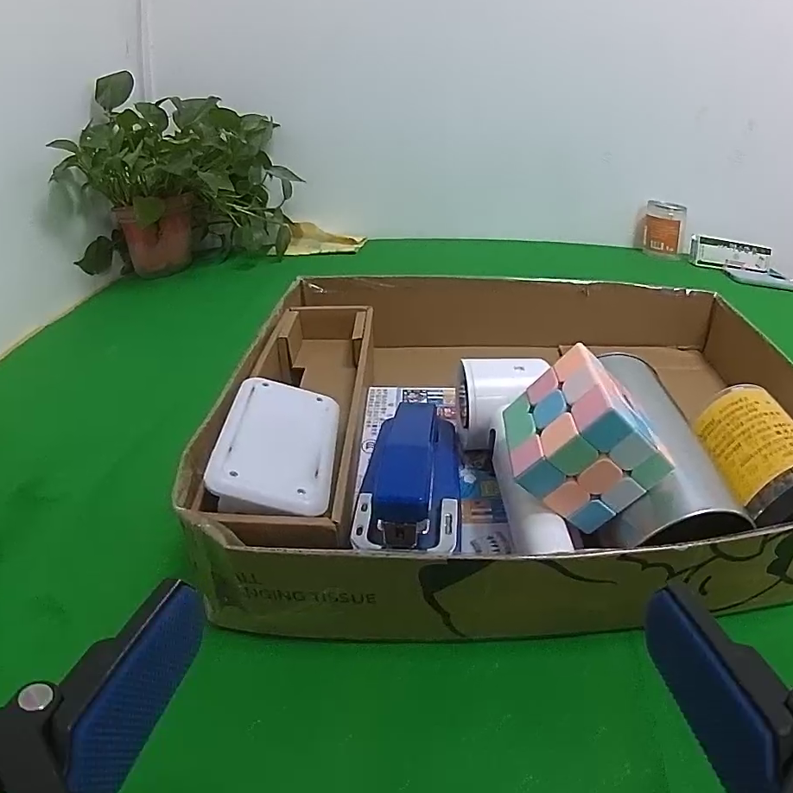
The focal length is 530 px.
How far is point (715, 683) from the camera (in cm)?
7.2
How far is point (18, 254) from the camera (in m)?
0.63
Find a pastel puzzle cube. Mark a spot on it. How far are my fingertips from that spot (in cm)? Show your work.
Where the fingertips would meet: at (421, 562), depth ≈ 13.1 cm
Pastel puzzle cube: at (583, 450), depth ≈ 22.5 cm
Ahead = object depth - fingertip depth = 22.5 - 13.1 = 9.4 cm
Right of the fingertips ≈ 7.1 cm
Down from the fingertips ≈ -2.3 cm
Distance = √(ahead² + right² + down²) = √(9.4² + 7.1² + (-2.3)²) = 12.0 cm
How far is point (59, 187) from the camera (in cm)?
69.3
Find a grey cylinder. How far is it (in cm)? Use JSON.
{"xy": [694, 505], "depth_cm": 22.8}
